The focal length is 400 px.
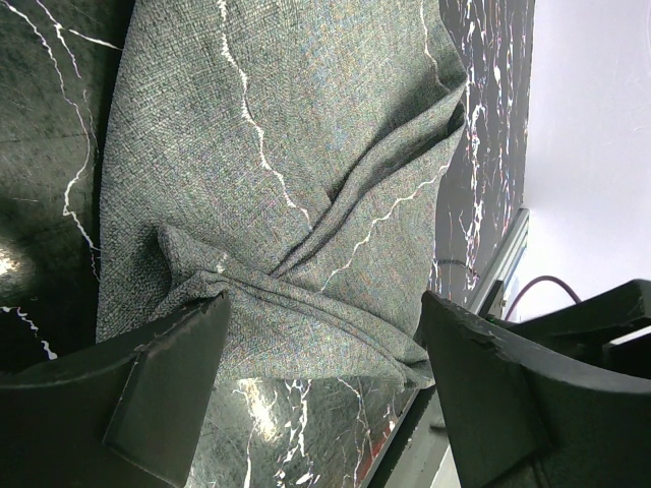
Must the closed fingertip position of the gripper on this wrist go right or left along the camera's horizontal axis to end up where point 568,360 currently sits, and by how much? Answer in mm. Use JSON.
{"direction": "right", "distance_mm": 54}

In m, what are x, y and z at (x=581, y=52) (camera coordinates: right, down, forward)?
(0.360, -0.276, 0.554)

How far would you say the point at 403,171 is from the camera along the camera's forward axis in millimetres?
247

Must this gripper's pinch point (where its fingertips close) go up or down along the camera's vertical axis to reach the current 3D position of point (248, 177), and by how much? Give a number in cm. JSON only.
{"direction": "up", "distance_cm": 4.9}

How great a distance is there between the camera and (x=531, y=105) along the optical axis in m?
0.620

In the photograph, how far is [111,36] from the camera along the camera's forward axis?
0.113 meters

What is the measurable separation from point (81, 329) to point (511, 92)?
53.1cm

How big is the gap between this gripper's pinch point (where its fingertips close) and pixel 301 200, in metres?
0.065

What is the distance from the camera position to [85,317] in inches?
4.70

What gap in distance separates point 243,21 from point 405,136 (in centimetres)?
13.9

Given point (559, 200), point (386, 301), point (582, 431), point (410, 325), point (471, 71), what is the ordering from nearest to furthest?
point (582, 431), point (386, 301), point (410, 325), point (471, 71), point (559, 200)

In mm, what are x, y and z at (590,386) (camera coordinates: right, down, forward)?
(41, 21, 60)

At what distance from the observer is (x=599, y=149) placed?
1.996 ft

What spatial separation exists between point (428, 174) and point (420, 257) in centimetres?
5.8

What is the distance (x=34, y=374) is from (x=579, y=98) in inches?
28.07

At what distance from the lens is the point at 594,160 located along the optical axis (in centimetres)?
61.9

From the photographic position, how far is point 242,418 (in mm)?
183

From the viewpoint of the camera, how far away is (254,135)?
0.167 meters

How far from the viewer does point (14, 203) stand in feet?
0.331

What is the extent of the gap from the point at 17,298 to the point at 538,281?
2.779 feet

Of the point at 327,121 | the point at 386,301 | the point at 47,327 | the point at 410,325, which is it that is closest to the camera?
the point at 47,327

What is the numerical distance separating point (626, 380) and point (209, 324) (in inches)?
4.30

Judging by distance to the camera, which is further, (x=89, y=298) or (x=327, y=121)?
(x=327, y=121)

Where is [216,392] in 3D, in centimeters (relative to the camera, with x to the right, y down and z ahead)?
(-4.7, 6.2, 16.7)

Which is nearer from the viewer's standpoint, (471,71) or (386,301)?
(386,301)

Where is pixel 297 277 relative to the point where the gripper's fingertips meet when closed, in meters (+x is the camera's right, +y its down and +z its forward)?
(-0.012, -0.005, 0.044)

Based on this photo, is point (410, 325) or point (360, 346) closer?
point (360, 346)
